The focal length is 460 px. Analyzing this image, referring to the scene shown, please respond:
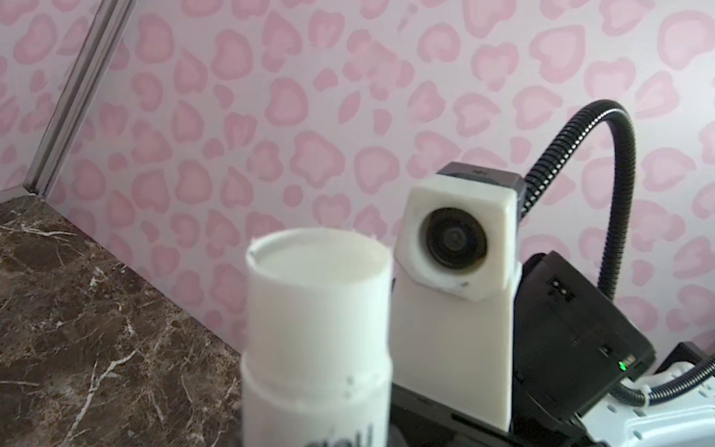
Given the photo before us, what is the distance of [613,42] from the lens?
652mm

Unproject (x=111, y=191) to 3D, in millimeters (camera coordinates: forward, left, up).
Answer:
(757, 430, 53)

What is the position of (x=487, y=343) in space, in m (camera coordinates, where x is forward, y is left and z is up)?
(0.162, -0.042, -0.037)

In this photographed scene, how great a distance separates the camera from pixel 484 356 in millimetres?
163

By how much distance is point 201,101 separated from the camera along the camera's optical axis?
0.706m

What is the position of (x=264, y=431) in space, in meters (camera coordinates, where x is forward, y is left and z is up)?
(0.067, 0.014, -0.028)

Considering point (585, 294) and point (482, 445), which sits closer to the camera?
point (482, 445)

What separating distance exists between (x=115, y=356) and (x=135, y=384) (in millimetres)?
46

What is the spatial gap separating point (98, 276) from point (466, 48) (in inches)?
24.82

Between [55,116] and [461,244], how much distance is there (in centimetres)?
76.7

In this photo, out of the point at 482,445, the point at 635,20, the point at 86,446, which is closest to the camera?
the point at 482,445

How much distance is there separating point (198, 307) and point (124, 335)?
0.193 metres

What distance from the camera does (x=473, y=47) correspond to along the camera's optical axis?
664mm

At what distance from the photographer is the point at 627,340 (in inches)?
8.60

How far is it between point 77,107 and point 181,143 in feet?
0.574

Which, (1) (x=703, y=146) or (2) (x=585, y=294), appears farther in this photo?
(1) (x=703, y=146)

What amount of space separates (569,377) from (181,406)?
0.527 meters

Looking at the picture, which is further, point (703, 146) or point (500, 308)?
point (703, 146)

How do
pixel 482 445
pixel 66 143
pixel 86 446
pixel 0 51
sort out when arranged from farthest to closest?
pixel 66 143 → pixel 0 51 → pixel 86 446 → pixel 482 445

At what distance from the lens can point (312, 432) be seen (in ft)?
0.218

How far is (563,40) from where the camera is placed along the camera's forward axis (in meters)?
0.655

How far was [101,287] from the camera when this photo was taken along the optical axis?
2.153 feet

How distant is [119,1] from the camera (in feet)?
2.105
